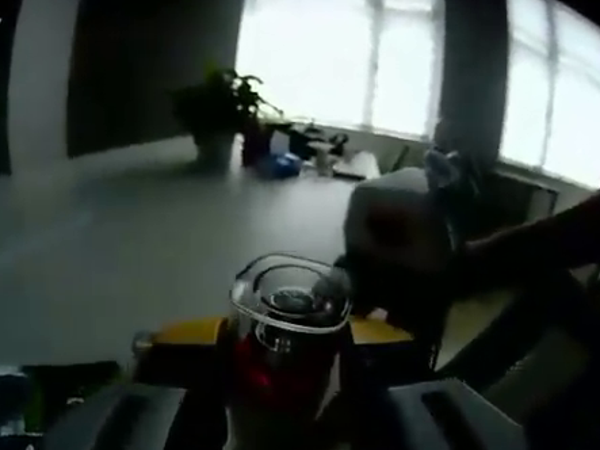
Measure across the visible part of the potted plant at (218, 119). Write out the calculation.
Actual size ≈ 26.8 cm
Edges: (192, 134), (260, 96)
Size in the image = √((260 − 192)² + (134 − 96)²) = 78 px
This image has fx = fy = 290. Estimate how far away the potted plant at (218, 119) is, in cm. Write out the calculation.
Distance = focal length × actual size ÷ size in the image = 290 × 26.8 ÷ 78 = 99.6 cm
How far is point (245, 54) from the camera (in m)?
2.23
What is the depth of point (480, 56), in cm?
164.3
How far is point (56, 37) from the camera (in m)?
1.69
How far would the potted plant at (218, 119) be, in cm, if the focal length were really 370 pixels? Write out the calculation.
Distance = focal length × actual size ÷ size in the image = 370 × 26.8 ÷ 78 = 127.1 cm
